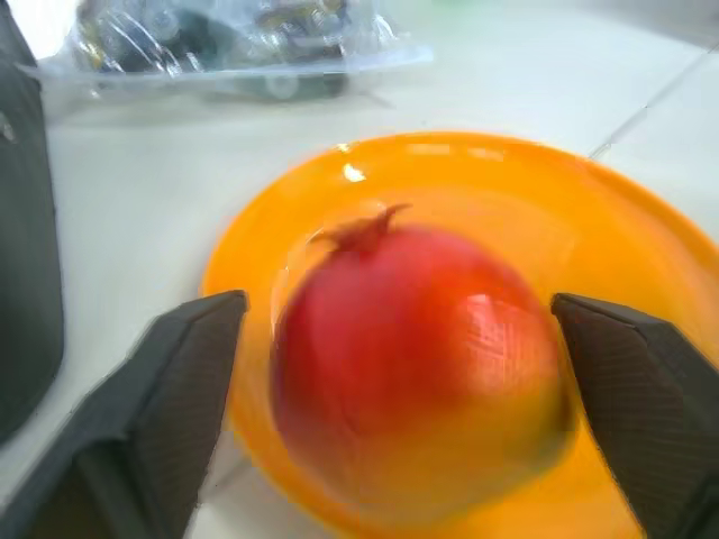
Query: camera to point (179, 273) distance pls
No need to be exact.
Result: 214 mm
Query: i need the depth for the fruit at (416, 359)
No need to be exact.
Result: 78 mm
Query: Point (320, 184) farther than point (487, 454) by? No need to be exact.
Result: 156 mm
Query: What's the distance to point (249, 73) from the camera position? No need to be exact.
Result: 299 mm
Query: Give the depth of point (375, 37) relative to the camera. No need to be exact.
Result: 307 mm
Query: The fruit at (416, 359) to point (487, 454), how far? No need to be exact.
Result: 21 mm
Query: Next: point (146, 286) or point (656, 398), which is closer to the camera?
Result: point (656, 398)
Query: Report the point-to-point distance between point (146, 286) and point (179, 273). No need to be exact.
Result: 16 mm
